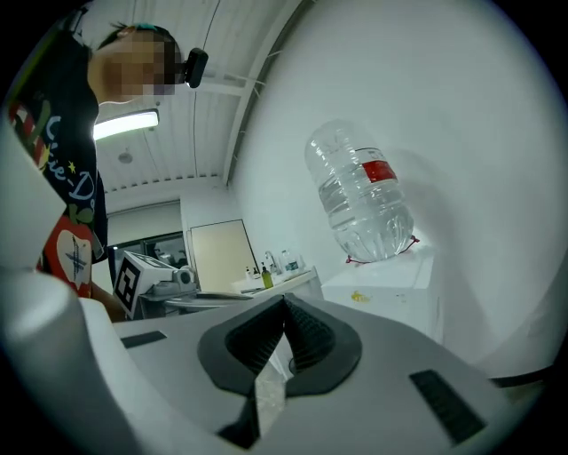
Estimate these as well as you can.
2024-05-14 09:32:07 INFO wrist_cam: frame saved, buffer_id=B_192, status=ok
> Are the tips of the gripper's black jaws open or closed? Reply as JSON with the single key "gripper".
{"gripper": "closed"}
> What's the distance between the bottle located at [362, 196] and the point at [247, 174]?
Around 183 cm, point to point.
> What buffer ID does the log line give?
The log line gives the buffer ID as B_192.
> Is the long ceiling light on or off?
On
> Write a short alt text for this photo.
Gripper view of a large clear water bottle
